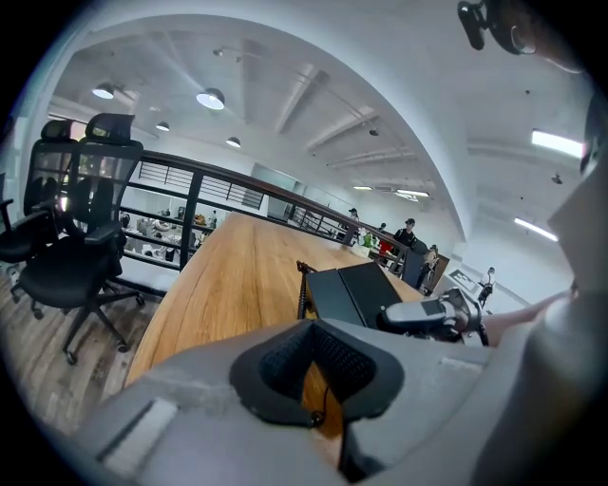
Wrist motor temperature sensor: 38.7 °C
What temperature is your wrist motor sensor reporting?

My wrist motor sensor is reporting 38.7 °C.

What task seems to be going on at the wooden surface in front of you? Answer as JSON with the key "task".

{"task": "handling a dark, flat, folding object on the wooden surface"}

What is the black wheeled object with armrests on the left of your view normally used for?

Sitting on

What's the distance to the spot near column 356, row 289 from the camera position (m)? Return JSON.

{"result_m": 0.19}

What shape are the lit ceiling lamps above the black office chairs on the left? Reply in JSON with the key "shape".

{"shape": "round"}

